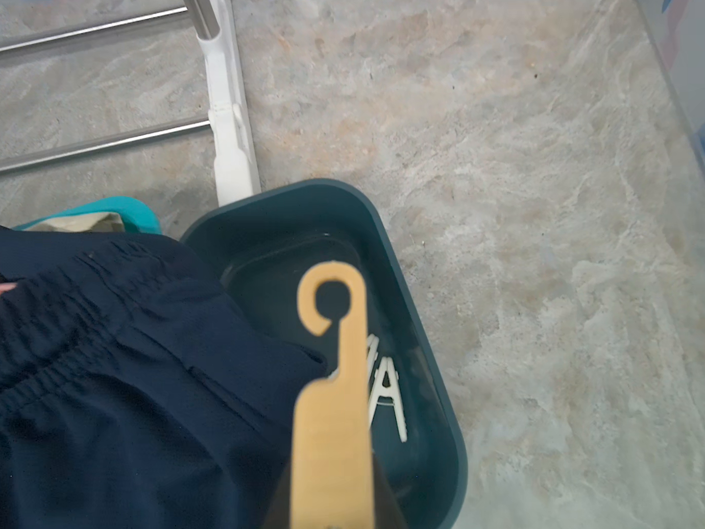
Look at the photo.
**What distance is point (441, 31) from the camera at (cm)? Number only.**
42.5

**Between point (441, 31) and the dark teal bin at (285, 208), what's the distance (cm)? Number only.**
30.0

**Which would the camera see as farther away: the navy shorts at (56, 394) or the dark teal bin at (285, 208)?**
dark teal bin

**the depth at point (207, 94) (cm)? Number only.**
39.6

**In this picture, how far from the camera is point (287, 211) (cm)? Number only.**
30.0

